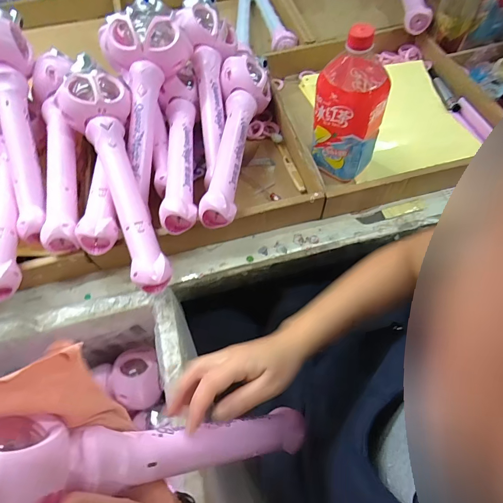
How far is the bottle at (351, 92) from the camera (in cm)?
51.0
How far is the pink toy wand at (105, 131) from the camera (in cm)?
48.0
